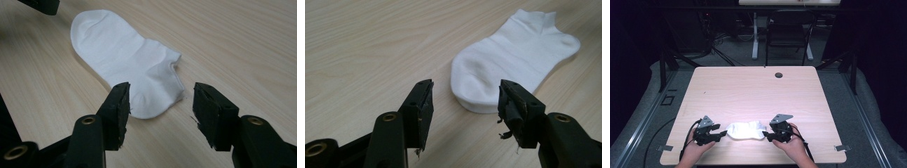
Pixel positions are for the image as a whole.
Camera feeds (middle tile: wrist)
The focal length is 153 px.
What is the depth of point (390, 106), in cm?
14.2
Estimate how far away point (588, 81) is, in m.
0.181
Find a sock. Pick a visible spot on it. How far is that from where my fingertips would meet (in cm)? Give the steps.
Where the fingertips would meet: pixel (466, 94), depth: about 11.4 cm
Sock: pixel (511, 59), depth: about 17.7 cm
Ahead = object depth - fingertip depth = 17.7 - 11.4 = 6.3 cm
Right of the fingertips: about 5.9 cm
Down from the fingertips: about -3.6 cm
Straight-line distance = sqrt(ahead^2 + right^2 + down^2) = sqrt(6.3^2 + 5.9^2 + (-3.6)^2) = 9.4 cm
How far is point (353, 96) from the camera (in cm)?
14.3
